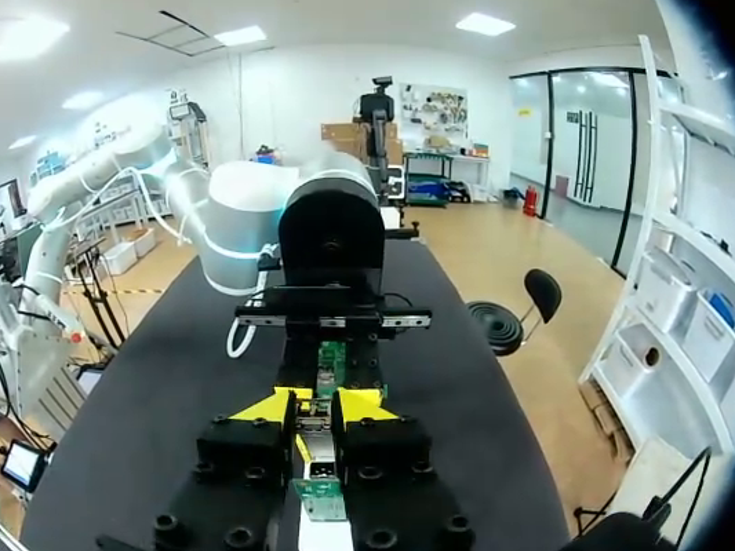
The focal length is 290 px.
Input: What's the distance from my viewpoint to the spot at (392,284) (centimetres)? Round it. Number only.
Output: 64
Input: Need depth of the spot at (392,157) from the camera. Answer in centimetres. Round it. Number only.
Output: 328
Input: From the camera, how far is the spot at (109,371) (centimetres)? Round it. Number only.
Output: 34
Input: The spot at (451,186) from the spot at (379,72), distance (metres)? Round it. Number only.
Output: 1.88
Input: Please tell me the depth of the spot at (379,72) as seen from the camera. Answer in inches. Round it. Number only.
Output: 128
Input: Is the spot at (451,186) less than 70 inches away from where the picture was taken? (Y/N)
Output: N
